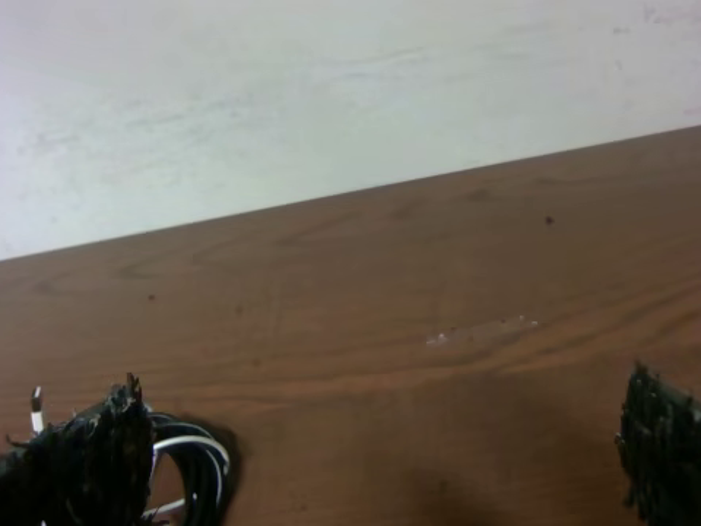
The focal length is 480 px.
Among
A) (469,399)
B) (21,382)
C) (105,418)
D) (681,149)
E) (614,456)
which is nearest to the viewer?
(105,418)

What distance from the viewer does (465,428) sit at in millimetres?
283

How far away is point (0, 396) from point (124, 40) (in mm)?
380

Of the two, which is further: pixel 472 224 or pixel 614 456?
pixel 472 224

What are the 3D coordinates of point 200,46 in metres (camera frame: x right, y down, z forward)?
(-0.165, -0.240, 0.529)

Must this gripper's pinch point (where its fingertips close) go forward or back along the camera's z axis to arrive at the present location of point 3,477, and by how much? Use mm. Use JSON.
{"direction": "back", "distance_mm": 26}

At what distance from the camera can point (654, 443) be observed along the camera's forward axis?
77 millimetres

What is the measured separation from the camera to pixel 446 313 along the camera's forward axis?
0.377m

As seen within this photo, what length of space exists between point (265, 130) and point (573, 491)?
19.30 inches

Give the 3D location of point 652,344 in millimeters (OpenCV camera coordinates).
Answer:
(199, 54, 301)

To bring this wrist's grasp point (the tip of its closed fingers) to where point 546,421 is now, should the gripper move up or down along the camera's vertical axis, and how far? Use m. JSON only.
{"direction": "down", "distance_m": 0.059}

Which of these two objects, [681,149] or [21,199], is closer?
[681,149]

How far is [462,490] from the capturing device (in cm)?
25.2

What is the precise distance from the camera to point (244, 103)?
56.0 centimetres

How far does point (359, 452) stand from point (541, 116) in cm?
46.2

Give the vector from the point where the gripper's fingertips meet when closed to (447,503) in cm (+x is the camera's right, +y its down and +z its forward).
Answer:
(4.7, 9.3, 15.3)

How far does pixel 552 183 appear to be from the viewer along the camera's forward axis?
1.700 feet

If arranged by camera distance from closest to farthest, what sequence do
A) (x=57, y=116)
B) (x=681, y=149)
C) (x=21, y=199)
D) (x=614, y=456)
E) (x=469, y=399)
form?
(x=614, y=456)
(x=469, y=399)
(x=681, y=149)
(x=57, y=116)
(x=21, y=199)

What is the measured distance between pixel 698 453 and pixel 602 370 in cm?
25.2

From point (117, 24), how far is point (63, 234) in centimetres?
29.1

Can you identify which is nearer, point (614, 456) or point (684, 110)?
point (614, 456)

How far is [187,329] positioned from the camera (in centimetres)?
44.5

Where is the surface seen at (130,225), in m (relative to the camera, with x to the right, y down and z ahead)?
(-0.293, -0.050, 0.648)

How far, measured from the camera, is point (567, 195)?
489mm

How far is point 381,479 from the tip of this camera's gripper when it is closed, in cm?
19.6

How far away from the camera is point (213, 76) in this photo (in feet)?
1.789

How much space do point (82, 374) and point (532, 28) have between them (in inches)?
22.56
